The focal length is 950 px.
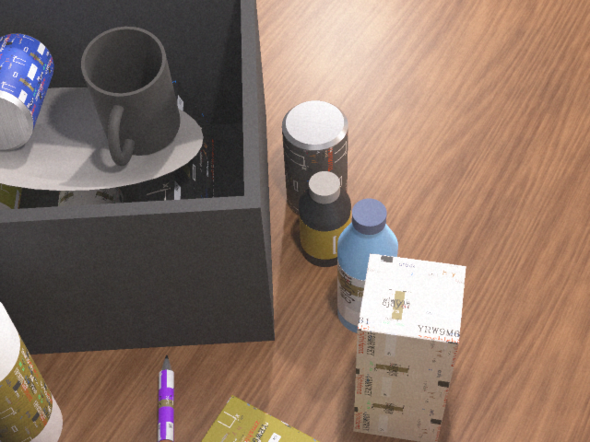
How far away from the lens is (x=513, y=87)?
1.132 m

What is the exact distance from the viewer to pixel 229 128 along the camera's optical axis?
3.625ft

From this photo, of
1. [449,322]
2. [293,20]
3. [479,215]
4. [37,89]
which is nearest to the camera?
[449,322]

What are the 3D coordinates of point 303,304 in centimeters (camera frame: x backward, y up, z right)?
(-96.6, -8.4, 0.9)

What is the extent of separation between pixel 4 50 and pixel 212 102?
24.5 cm

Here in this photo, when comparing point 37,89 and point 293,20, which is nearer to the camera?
point 37,89

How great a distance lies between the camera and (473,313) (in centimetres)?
95.3

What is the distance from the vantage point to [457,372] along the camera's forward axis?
0.916 metres

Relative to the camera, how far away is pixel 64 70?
102.8cm

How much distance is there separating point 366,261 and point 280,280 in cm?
16.2

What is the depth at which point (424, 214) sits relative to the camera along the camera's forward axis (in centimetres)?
102.7

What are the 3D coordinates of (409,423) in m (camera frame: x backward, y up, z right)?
(-0.847, -0.180, 0.102)

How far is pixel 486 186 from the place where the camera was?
1046mm

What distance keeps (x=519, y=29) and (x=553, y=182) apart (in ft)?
0.801

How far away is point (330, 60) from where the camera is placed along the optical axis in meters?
1.168

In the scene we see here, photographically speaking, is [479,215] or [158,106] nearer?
[158,106]

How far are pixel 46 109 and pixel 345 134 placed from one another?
0.313 metres
